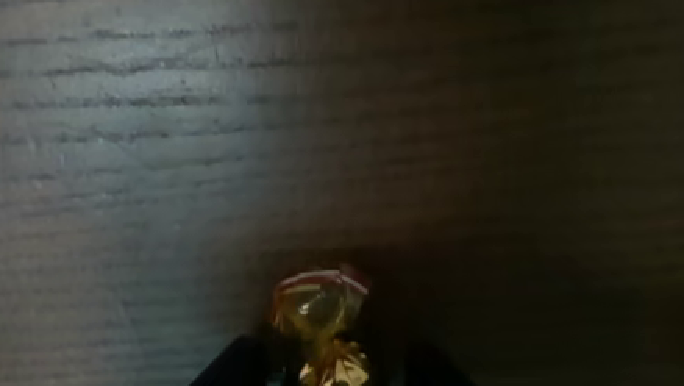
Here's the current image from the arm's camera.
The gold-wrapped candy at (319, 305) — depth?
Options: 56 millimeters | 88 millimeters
88 millimeters
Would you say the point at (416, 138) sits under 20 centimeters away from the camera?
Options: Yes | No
Yes
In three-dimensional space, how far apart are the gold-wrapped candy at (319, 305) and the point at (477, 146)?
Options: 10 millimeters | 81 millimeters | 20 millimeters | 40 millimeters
40 millimeters
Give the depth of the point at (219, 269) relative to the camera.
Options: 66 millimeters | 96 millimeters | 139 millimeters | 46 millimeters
96 millimeters
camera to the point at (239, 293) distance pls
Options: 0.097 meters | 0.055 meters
0.097 meters
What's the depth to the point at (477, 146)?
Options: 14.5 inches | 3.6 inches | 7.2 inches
3.6 inches
